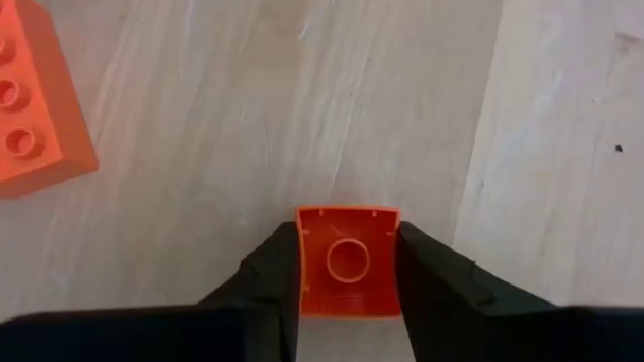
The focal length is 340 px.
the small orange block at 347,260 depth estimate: 10.5 cm.
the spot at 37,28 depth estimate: 11.5 cm.
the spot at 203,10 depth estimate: 13.1 cm.
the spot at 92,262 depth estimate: 11.7 cm.
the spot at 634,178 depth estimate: 13.5 cm.
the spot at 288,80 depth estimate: 13.0 cm.
